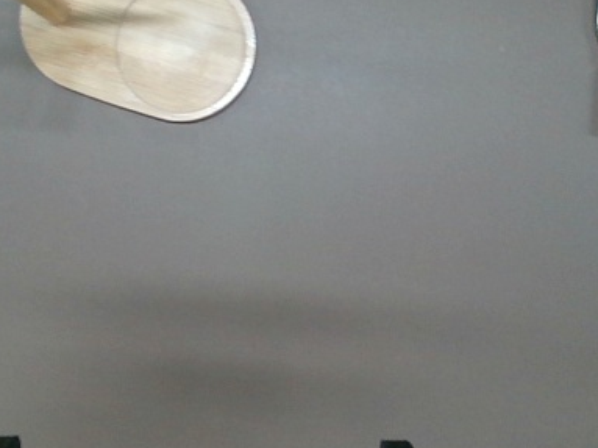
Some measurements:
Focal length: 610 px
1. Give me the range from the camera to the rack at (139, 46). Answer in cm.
54 centimeters
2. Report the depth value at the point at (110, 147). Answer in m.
0.55 meters
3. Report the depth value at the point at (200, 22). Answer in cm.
54 centimeters
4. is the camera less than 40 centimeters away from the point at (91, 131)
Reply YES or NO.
NO
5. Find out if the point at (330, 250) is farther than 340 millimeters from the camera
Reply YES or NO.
YES
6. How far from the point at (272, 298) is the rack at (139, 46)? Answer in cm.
27 centimeters
